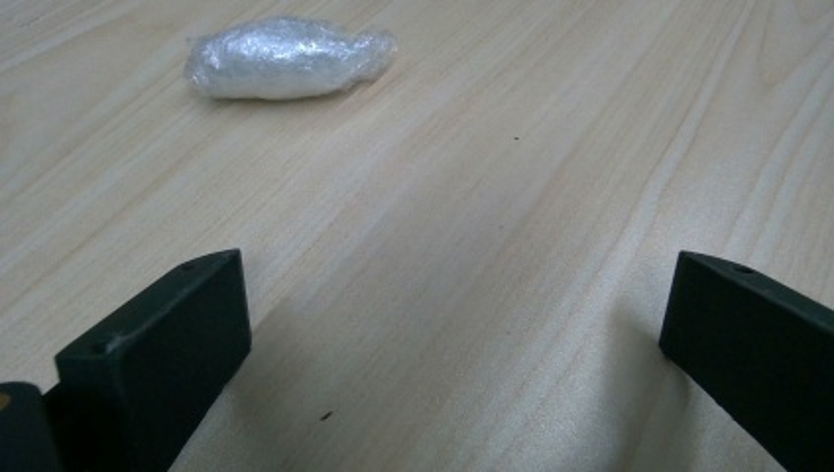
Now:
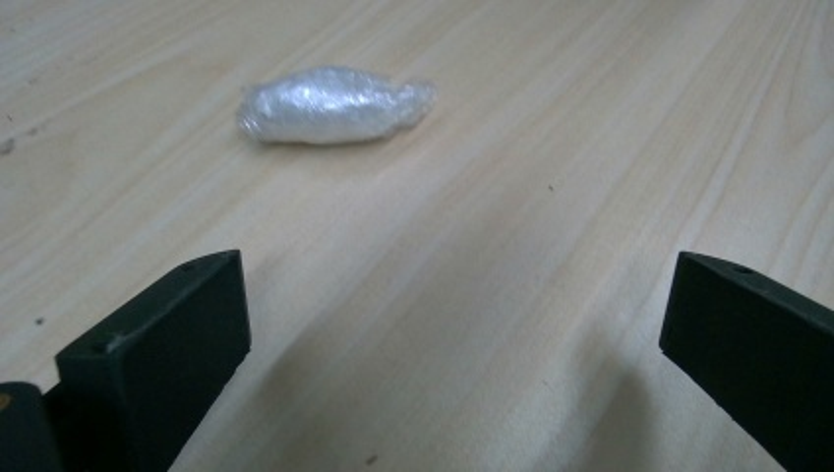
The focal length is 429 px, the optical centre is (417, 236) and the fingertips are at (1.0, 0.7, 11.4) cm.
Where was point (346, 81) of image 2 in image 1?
[298, 29]
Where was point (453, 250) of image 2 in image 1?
[413, 204]
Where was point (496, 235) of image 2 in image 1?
[460, 185]
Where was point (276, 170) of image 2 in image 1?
[229, 127]
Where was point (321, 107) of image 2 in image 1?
[271, 56]
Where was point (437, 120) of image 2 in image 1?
[399, 74]
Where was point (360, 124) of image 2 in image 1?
[315, 75]
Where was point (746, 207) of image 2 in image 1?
[717, 152]
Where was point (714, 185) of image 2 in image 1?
[685, 131]
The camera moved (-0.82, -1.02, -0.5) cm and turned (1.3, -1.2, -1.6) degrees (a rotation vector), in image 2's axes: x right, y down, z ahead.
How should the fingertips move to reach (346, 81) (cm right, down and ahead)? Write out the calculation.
Same point in image 1: (298, 29)
Lens distortion: small
Without the rotation = (298, 29) rotated by (-1.3, 1.2, 1.6) degrees = (314, 39)
Disparity in y = 39 − 81 = -42 px
Pixels from centre = 39 − 236 = -197 px
Depth = (focal length × move down − pixels from centre × move ahead) / disparity = (429 × (-1.02) − (-197) × (-0.5)) / (-42) = (-437.58 − 98.5) / (-42) = -536.08 / (-42) = 12.8 cm
Right of the camera = (x − centre x) × depth / focal length = (346 − 417) × 12.8 / 429 = -2.1 cm
Down from the camera = (y − centre y) × depth / focal length = (81 − 236) × 12.8 / 429 = -4.6 cm
From the fingertips = (right, down, depth) − fingertips = (-2.1, -4.6, 12.8) − (1.0, 0.7, 11.4) = (-3.1, -5.3, 1.4) cm
Between the fingers? no
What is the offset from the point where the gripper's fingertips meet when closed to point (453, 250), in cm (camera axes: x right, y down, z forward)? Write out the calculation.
Same point in image 1: (413, 204)
Lens distortion: small
Without the rotation = (413, 204) rotated by (-1.3, 1.2, 1.6) degrees = (423, 214)
Disparity in y = 214 − 250 = -36 px
Pixels from centre = 214 − 236 = -22 px
Depth = (focal length × move down − pixels from centre × move ahead) / disparity = (429 × (-1.02) − (-22) × (-0.5)) / (-36) = (-437.58 − 11) / (-36) = -448.58 / (-36) = 12.5 cm
Right of the camera = (x − centre x) × depth / focal length = (453 − 417) × 12.5 / 429 = 1.0 cm
Down from the camera = (y − centre y) × depth / focal length = (250 − 236) × 12.5 / 429 = 0.4 cm
From the fingertips = (right, down, depth) − fingertips = (1.0, 0.4, 12.5) − (1.0, 0.7, 11.4) = (0.0, -0.3, 1.1) cm
Between the fingers? maybe
